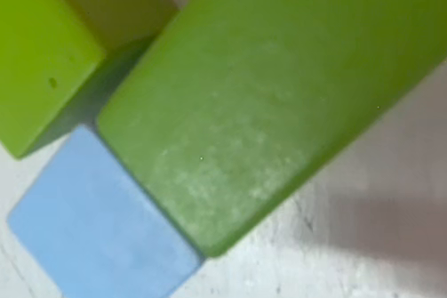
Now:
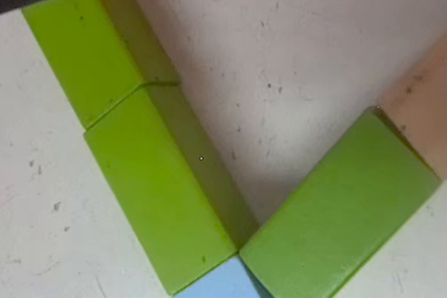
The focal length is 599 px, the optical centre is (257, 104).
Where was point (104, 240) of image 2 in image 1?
out of view
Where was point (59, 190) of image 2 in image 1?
out of view
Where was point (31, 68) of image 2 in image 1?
out of view
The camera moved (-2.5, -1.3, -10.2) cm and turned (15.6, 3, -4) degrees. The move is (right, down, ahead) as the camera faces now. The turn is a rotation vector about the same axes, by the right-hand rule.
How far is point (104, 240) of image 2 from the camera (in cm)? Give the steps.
In image 1: out of view, so can't triangulate
Depth ≈ 24.7 cm
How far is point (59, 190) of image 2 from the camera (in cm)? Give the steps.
In image 1: out of view, so can't triangulate
Depth ≈ 25.4 cm
